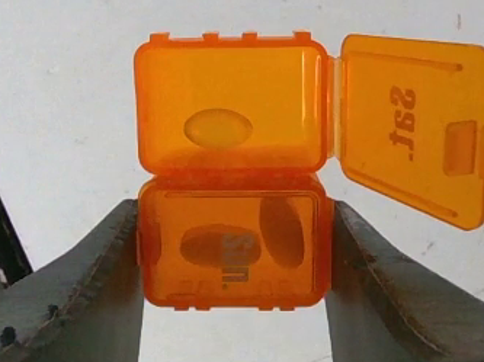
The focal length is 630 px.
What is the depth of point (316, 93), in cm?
12.8
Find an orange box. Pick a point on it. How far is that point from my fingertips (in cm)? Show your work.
Where the fingertips would meet: at (236, 211), depth ≈ 14.9 cm
Orange box: at (253, 103), depth ≈ 12.8 cm
Forward = object depth - fingertip depth = 12.8 - 14.9 = -2.1 cm
Right of the fingertips ≈ 0.3 cm
Down from the fingertips ≈ -2.4 cm
Total distance = √(forward² + right² + down²) = √((-2.1)² + 0.3² + (-2.4)²) = 3.2 cm
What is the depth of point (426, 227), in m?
0.30
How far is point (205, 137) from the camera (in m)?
0.13
